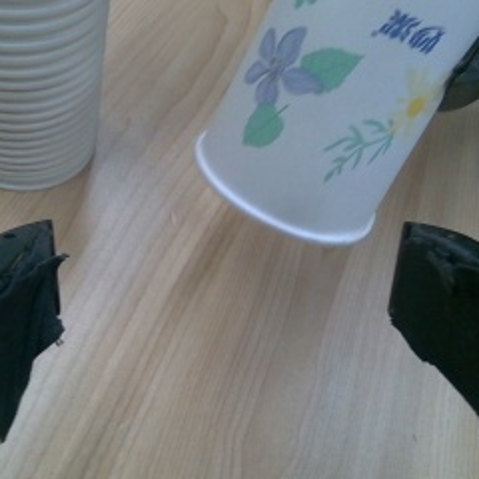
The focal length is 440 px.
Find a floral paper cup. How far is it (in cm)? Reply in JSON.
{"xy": [332, 98], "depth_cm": 10.4}
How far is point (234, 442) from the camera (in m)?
0.176
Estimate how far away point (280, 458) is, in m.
0.177
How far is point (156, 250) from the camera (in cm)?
20.9
